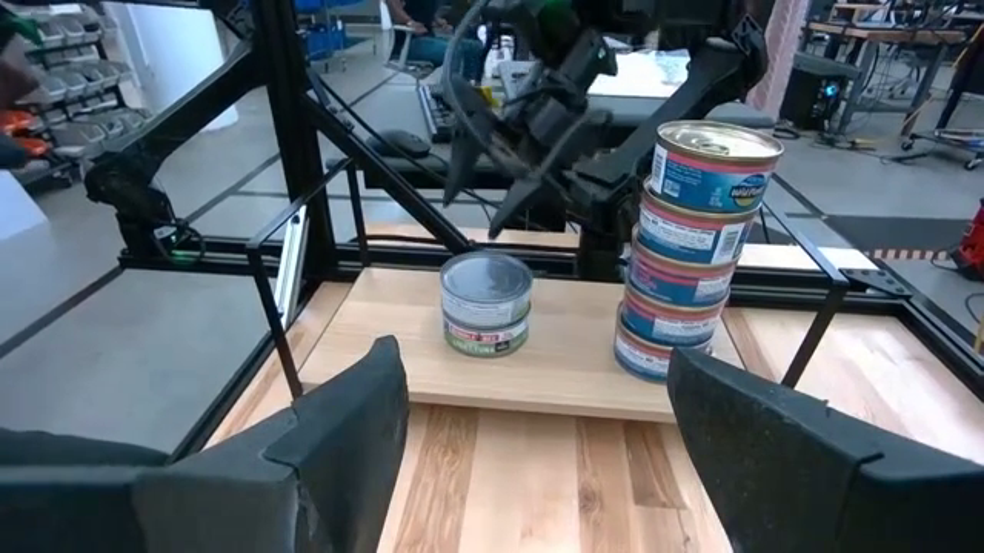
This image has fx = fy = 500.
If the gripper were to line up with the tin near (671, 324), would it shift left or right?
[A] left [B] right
B
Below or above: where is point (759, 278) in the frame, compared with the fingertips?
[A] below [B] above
B
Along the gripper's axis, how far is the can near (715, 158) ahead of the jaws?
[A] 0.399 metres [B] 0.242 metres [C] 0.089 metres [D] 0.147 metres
B
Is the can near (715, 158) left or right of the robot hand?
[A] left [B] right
B
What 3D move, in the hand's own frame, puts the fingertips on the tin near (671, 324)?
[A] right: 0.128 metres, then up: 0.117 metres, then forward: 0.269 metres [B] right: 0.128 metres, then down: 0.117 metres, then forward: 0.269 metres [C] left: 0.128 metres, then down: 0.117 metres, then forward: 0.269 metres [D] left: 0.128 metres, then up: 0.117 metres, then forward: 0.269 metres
B
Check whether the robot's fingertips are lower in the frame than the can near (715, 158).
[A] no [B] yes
B
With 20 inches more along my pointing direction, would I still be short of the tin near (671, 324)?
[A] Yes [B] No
B
